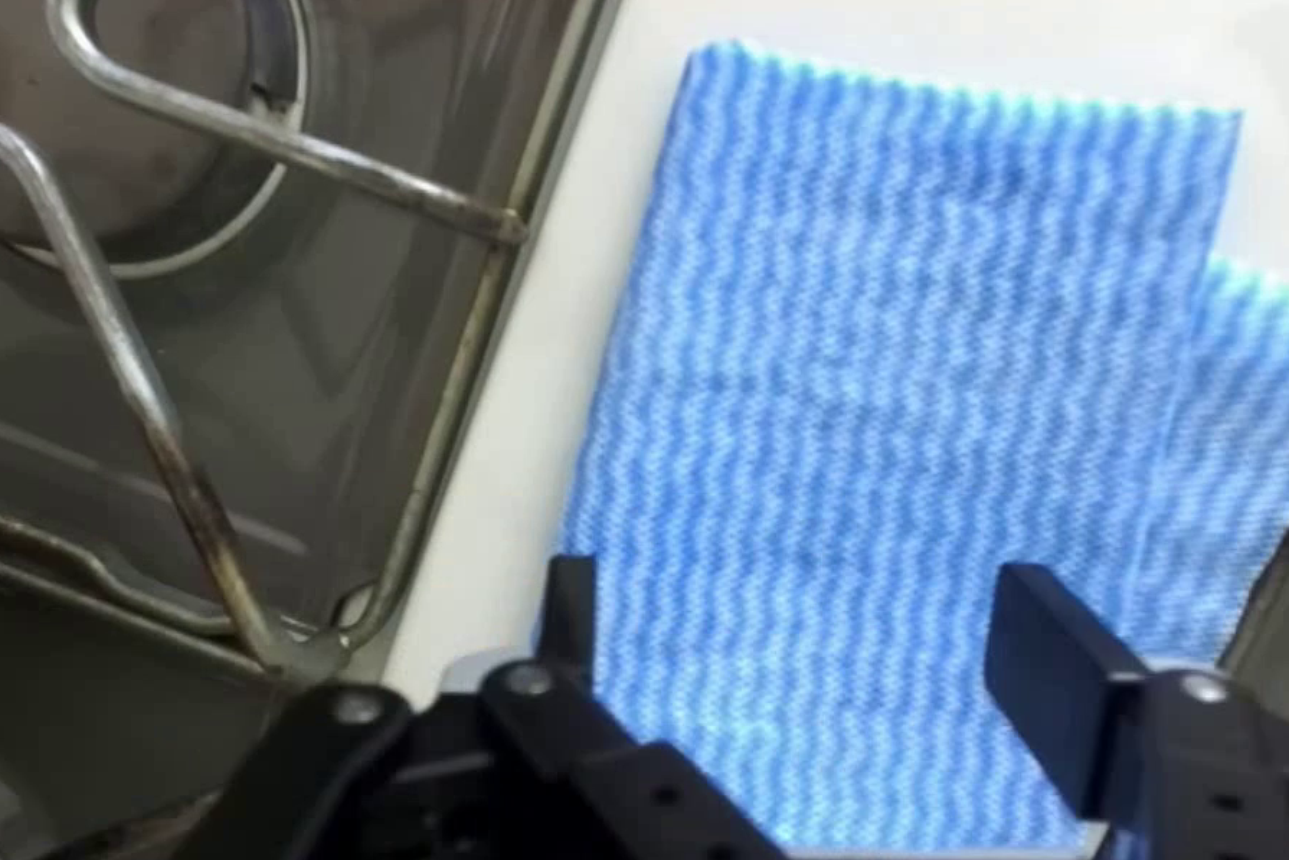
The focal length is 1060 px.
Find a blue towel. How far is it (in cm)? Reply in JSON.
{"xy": [902, 408], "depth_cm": 22.4}
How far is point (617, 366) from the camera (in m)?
0.22
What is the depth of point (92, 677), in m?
0.27
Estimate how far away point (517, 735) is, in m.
0.11
